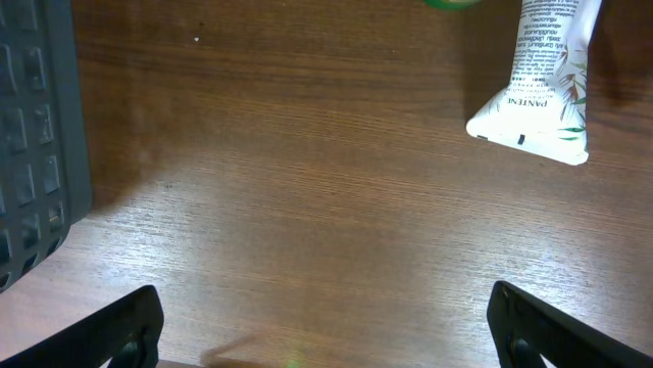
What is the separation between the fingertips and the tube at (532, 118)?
18.4 centimetres

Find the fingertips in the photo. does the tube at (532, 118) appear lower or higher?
higher

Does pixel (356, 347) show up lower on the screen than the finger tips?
yes

